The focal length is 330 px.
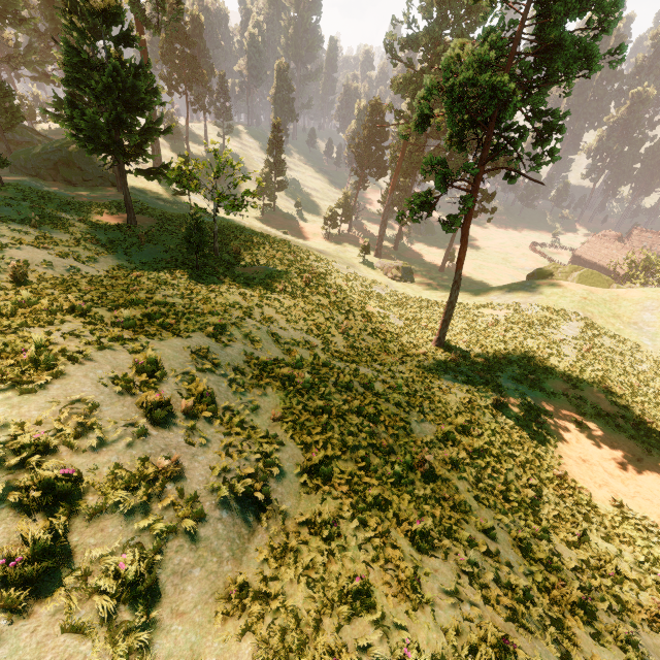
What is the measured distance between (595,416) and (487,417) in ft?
23.0

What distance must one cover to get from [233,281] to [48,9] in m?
67.1

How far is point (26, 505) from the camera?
4430 mm

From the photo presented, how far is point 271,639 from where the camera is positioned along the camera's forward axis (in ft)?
15.0

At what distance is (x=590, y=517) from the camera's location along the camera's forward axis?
11.4 metres

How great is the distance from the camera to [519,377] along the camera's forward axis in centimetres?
1962

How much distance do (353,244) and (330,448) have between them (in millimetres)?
58264

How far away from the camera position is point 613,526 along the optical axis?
1120cm

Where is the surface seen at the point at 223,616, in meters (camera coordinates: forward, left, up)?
(4.70, 1.52, -4.08)

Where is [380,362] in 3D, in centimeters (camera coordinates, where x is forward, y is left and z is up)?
(1789, -271, -176)

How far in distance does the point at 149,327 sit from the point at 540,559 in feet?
43.5

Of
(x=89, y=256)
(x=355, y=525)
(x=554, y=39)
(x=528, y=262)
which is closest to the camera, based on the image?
(x=355, y=525)

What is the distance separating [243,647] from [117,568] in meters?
1.99

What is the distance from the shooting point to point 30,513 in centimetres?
440

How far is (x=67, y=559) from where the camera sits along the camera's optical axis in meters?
4.25

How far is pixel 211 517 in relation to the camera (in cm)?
554

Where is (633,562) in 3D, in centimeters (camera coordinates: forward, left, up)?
(986, -907, -695)

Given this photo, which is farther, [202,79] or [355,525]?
[202,79]

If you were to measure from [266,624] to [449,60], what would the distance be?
20.0 metres

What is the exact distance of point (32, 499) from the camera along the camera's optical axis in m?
4.43

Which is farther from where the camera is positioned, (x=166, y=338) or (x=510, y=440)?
(x=510, y=440)

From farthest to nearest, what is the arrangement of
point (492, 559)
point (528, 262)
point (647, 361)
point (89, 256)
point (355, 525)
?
point (528, 262) > point (647, 361) > point (89, 256) > point (492, 559) > point (355, 525)

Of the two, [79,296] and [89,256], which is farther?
[89,256]
